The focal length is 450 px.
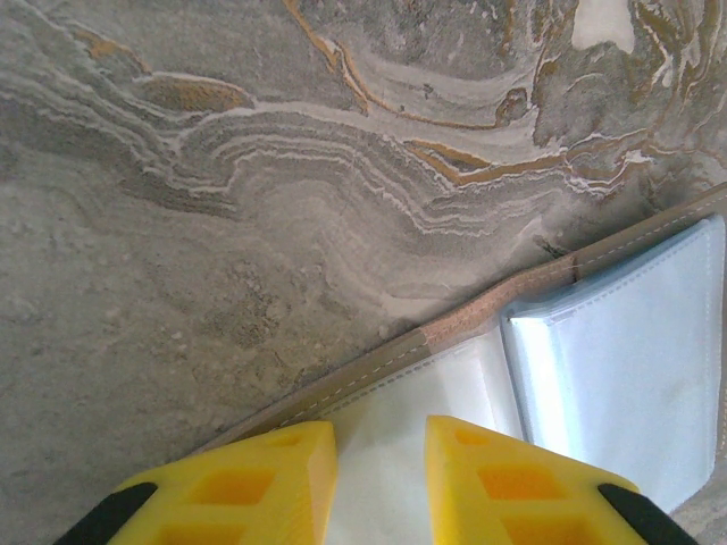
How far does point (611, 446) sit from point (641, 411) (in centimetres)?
1.3

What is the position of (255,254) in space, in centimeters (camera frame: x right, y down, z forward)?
(-2.1, -0.3, 8.0)

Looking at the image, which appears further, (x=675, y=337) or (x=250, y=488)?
(x=675, y=337)

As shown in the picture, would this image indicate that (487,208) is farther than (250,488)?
Yes

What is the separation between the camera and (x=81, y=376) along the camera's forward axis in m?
0.07

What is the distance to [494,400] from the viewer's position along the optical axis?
0.374 ft

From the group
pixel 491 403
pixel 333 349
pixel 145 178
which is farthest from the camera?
pixel 491 403

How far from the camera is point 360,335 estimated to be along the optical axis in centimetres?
9.4

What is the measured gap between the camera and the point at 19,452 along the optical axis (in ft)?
0.23

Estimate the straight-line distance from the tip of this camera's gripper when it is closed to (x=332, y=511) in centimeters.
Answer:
2.3

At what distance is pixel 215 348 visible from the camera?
0.266ft

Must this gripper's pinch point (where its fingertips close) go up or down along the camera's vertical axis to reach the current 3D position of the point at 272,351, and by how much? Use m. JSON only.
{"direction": "up", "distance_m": 0.020}

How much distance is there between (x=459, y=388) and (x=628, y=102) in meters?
0.09

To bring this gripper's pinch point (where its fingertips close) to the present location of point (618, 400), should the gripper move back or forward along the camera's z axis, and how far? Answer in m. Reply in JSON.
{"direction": "forward", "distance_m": 0.020}

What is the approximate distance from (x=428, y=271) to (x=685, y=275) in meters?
0.07

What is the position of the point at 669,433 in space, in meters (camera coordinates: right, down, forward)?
(0.088, 0.047, 0.129)

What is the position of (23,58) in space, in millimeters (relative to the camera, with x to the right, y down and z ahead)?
(-47, -29, 60)

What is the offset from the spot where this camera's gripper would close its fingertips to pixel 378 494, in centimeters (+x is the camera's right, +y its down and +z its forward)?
(0.1, 1.8, 1.3)

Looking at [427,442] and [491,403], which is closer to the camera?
[427,442]

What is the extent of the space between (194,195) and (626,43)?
0.11 meters

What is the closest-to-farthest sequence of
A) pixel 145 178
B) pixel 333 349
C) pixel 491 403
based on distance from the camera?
pixel 145 178 < pixel 333 349 < pixel 491 403

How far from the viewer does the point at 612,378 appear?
11.0cm

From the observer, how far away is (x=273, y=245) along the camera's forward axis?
81 millimetres

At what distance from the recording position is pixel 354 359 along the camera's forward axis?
95 millimetres

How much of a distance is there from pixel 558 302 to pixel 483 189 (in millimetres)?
31

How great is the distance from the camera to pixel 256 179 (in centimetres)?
7.7

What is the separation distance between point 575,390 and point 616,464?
0.04m
